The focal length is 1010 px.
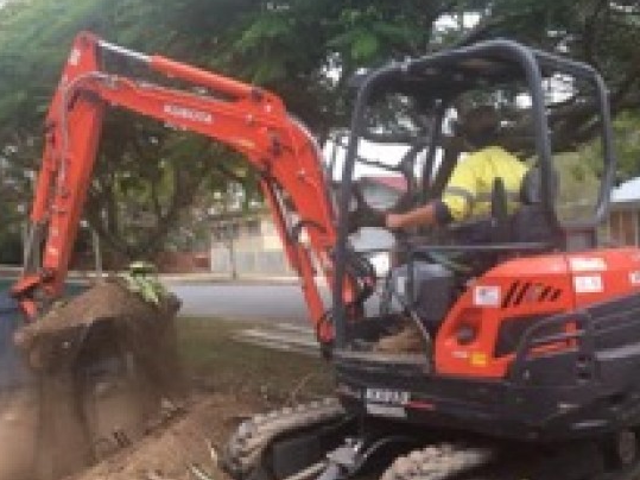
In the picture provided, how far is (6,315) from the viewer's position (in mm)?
11456

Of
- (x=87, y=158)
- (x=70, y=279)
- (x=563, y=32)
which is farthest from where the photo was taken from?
(x=70, y=279)

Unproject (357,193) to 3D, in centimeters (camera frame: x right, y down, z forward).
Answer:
(23, -28, 605)

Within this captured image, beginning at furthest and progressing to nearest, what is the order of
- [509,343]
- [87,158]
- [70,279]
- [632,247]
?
[70,279]
[87,158]
[632,247]
[509,343]

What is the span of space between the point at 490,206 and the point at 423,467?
56.2 inches

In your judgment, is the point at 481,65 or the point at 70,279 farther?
the point at 70,279

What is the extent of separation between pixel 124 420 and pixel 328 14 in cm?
375

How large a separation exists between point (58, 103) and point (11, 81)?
10.7 ft

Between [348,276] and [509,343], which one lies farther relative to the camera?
[348,276]

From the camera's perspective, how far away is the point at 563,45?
9956 mm

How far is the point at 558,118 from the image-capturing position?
10.1 meters

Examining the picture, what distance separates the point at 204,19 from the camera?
9203 mm

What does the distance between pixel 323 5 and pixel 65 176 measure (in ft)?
8.30

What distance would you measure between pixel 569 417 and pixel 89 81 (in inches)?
181

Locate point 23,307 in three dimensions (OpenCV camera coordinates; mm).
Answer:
(-2346, 531, 8057)

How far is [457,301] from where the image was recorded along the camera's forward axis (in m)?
5.39

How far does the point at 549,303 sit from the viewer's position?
5029 millimetres

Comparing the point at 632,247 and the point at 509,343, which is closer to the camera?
the point at 509,343

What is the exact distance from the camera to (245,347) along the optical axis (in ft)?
44.8

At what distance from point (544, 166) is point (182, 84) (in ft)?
16.7

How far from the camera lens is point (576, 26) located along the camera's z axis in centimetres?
942

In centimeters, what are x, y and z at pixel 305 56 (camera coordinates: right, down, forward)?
(-12, -161, 893)

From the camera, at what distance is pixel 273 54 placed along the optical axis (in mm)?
8835
